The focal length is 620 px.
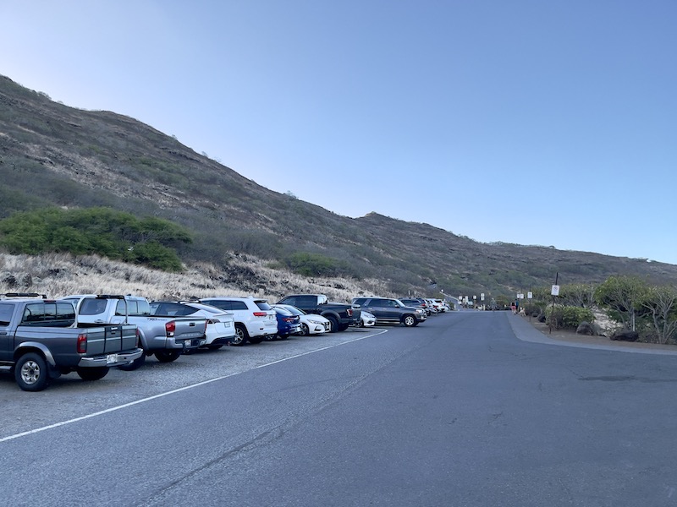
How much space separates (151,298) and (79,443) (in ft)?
82.7

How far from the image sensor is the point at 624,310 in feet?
99.7

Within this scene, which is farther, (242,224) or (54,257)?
(242,224)

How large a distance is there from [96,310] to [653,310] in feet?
75.2

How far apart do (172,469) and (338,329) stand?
23659 millimetres

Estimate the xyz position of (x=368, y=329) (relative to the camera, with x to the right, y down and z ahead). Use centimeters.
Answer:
(156, 398, 3212)

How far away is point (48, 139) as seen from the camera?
73812mm

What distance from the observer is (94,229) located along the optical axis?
42.1m

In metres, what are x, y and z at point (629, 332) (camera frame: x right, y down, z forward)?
(12.59, 3.43, 26.75)

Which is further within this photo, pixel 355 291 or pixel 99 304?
pixel 355 291

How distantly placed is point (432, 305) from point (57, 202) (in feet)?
109

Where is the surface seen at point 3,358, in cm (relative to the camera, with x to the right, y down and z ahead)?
(-611, 192, 1128)

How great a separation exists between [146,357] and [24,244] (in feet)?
74.4

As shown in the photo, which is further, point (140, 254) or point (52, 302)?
point (140, 254)

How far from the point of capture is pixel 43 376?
10.9 m

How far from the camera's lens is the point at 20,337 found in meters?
11.1

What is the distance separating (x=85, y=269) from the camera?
36.6 metres

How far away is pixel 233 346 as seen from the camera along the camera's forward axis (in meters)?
21.3

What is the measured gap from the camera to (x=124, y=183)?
71000 mm

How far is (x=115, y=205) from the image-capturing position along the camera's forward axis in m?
54.5

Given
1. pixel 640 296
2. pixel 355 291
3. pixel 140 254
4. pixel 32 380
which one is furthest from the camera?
pixel 355 291

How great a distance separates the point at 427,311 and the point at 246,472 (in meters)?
43.6

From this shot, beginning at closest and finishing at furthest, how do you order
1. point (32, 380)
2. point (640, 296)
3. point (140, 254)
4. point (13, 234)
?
point (32, 380)
point (640, 296)
point (13, 234)
point (140, 254)
